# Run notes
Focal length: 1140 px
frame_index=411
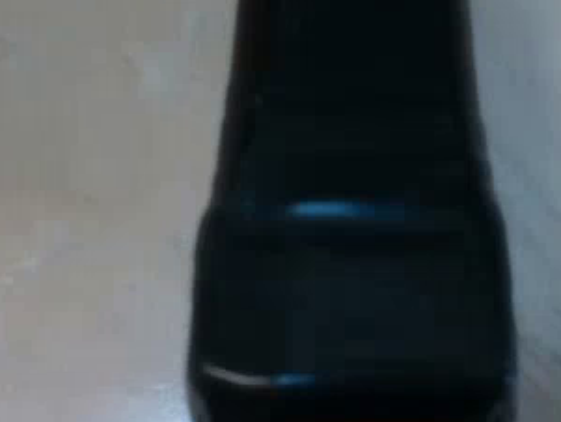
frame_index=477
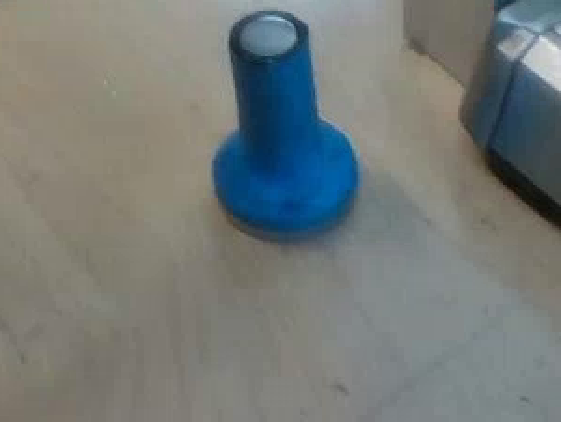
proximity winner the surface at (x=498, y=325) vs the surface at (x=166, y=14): The surface at (x=498, y=325).
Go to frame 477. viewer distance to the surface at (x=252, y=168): 38 cm.
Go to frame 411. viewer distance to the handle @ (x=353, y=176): 10 cm.
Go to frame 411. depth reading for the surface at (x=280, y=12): 10 cm.
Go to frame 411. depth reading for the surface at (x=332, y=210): 9 cm.
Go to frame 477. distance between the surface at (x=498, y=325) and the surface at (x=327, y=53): 14 cm.
